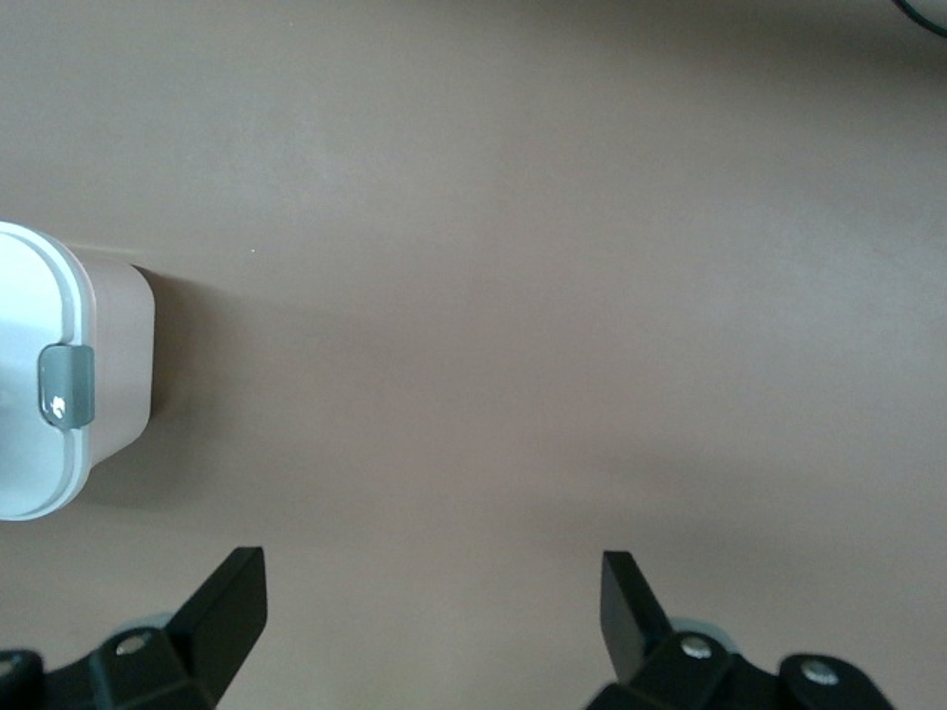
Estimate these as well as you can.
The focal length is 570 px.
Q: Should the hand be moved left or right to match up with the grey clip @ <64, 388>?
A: left
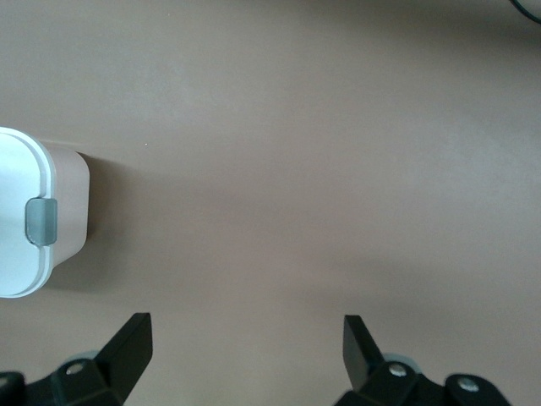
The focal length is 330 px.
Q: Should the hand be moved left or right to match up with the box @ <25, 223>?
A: left
